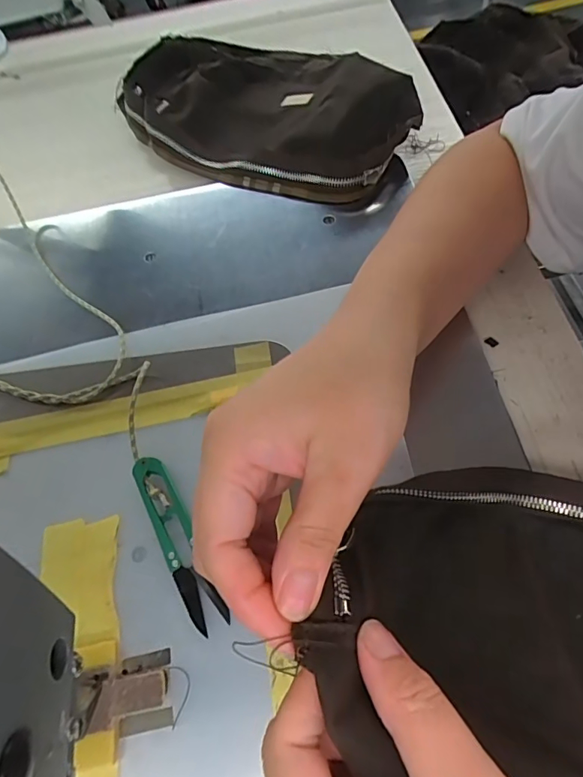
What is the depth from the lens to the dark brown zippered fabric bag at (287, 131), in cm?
44.2
